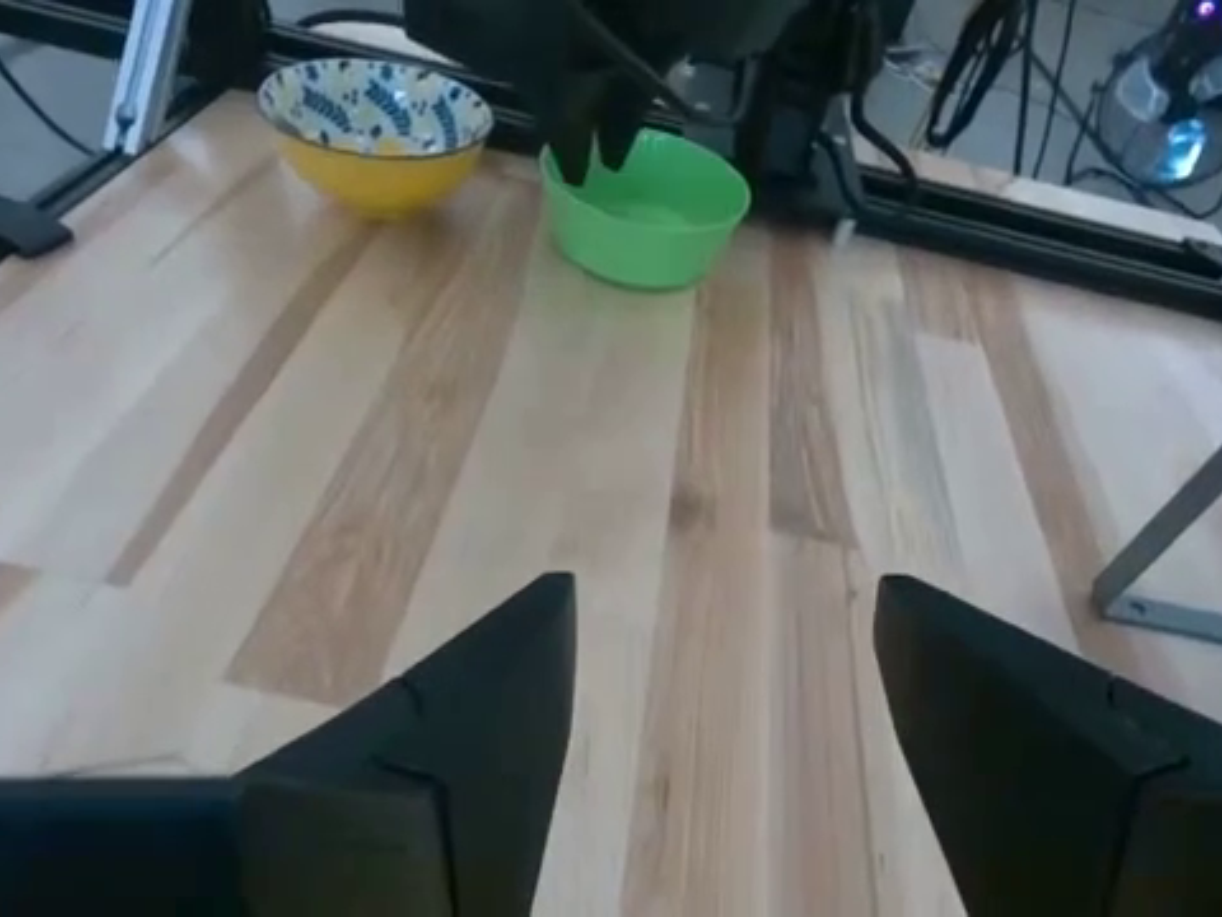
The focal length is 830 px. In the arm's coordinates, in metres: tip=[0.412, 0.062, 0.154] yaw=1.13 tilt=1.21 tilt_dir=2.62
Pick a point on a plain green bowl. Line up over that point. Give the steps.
Plain green bowl: at (630, 225)
Spot straight below the gripper: below the image
Offset right in the image ≈ 0.000 m
Offset up in the image ≈ 0.331 m
Image right, in the arm's axes = (cos(yaw), sin(yaw)) = (cos(1.13), sin(1.13)) = (0.427, 0.904)
Image up, in the arm's axes = (-sin(yaw), cos(yaw)) = (-0.904, 0.427)
Move = offset right × image right + offset up × image up = 0.000 × (0.427, 0.904) + 0.331 × (-0.904, 0.427) = (-0.299, 0.141) m
Target = tip + move = (0.412, 0.062) + (-0.299, 0.141) = (0.113, 0.203) m
Distance to move = √((-0.299)² + 0.141²) = 0.331 m
Lined up before moving (within 0.02 m)? 0.331 ≥ 0.02, so no
